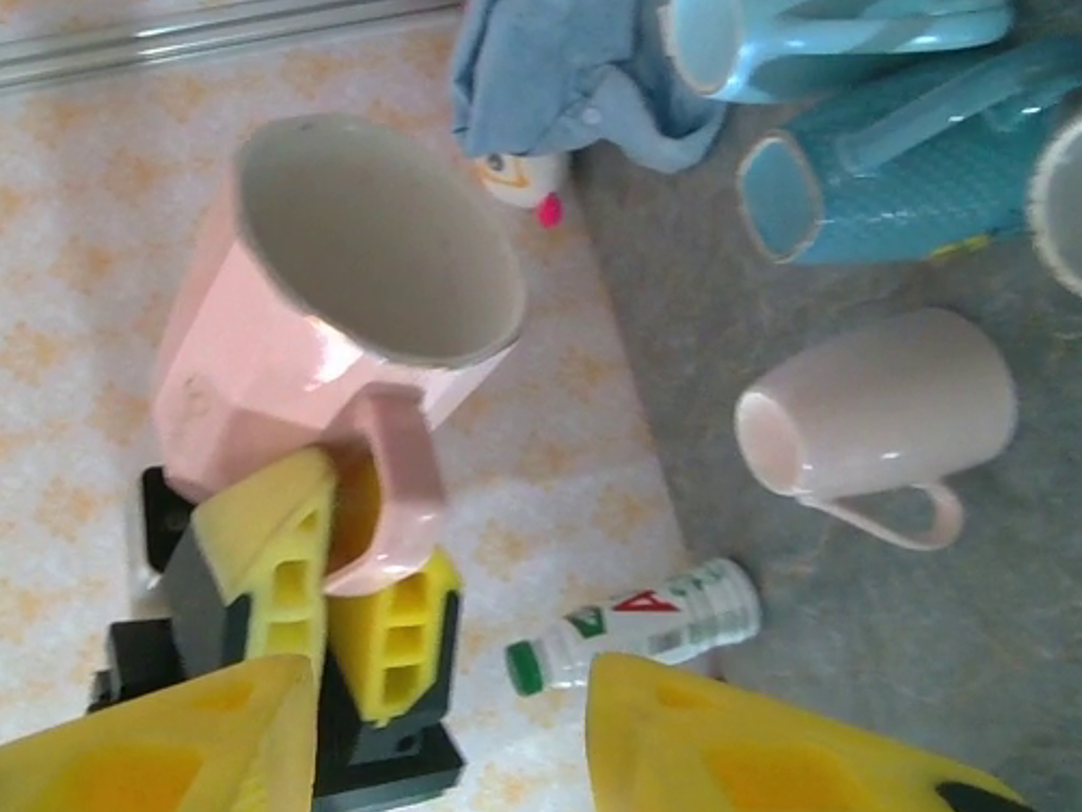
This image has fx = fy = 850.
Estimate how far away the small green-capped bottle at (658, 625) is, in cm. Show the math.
Physical size ≈ 20.4 cm
Opposite edges: (510, 680), (755, 590)
Size in the image = √((755 - 510)² + (680 - 590)²) = 261 px
Distance = focal length · physical size / size in the image = 850 · 20.4 / 261 = 66.4 cm
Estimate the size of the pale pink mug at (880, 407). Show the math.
Physical size ≈ 11.0 cm
Opposite edges: (828, 512), (930, 309)
Size in the image = √((930 - 828)² + (512 - 309)²) = 227 px
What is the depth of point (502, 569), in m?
0.799
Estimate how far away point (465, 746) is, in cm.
77.3
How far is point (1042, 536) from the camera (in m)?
0.386
